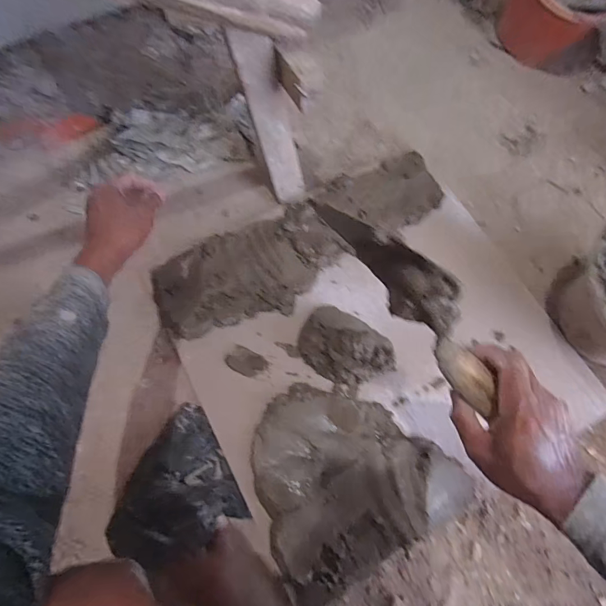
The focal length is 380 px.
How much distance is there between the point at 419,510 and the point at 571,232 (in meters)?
0.597

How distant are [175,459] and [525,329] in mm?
621

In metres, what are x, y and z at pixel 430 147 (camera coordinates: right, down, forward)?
(0.274, -0.334, 0.818)

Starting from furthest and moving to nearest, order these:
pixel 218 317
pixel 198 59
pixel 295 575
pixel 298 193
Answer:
pixel 198 59
pixel 298 193
pixel 218 317
pixel 295 575

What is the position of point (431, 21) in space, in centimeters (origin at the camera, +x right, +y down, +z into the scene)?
(32.0, -70.0, 94.8)

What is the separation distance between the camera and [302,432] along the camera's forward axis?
0.599 m

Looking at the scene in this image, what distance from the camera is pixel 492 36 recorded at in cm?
92.5

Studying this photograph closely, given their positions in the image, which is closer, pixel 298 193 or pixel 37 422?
pixel 37 422

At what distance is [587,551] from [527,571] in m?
0.371

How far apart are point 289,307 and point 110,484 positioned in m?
0.397

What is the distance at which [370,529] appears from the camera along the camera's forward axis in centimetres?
56.0

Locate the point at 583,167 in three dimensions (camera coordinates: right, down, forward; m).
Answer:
(0.586, -0.283, 0.797)

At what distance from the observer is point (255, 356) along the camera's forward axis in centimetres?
64.0

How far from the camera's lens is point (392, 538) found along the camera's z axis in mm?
555

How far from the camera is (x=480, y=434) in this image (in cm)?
33.2

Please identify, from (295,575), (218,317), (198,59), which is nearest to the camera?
(295,575)

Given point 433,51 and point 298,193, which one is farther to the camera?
point 433,51

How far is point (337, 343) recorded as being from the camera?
596 millimetres

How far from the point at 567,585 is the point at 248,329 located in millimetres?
610

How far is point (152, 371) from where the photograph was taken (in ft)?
2.139

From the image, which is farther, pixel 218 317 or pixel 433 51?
pixel 433 51

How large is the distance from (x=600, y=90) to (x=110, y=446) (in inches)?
49.70

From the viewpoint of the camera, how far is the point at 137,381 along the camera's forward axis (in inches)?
25.19
